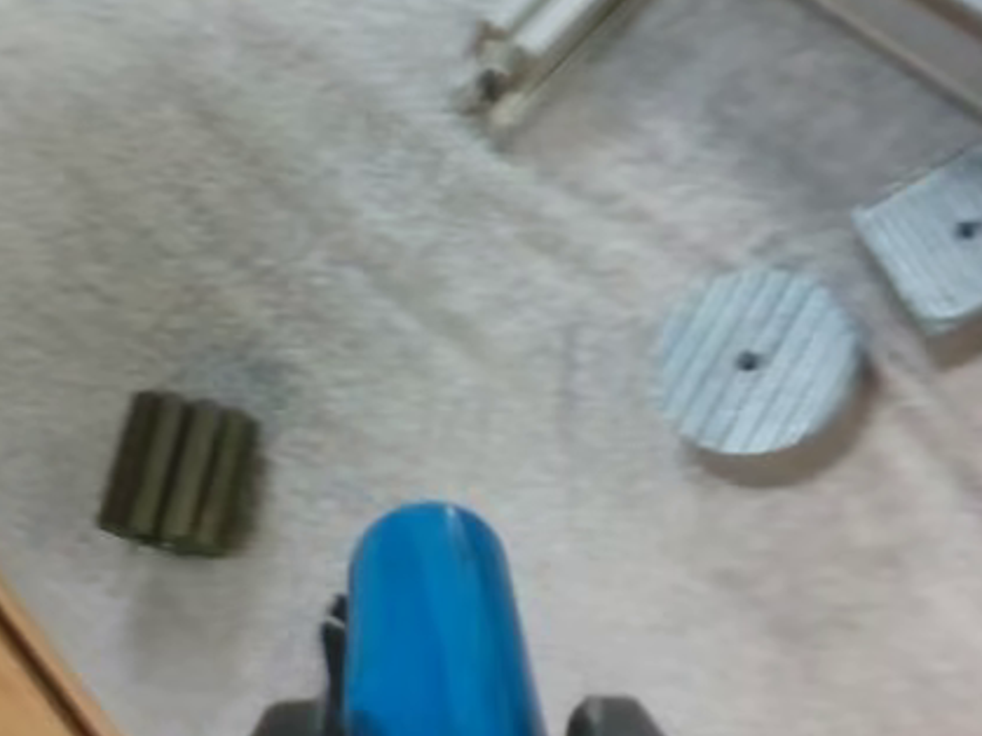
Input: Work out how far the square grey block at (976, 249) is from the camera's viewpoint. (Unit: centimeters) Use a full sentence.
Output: The square grey block at (976, 249) appears at a camera distance of 34.1 cm.
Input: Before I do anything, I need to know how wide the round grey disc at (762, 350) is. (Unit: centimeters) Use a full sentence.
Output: A gripper closing on the round grey disc at (762, 350) needs an opening of about 4.8 cm.
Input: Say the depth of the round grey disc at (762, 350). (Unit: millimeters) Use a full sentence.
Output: The round grey disc at (762, 350) appears at a camera distance of 355 mm.
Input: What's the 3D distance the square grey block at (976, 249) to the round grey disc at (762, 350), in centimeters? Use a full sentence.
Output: As the crow flies, the square grey block at (976, 249) to the round grey disc at (762, 350) is 5.4 cm.
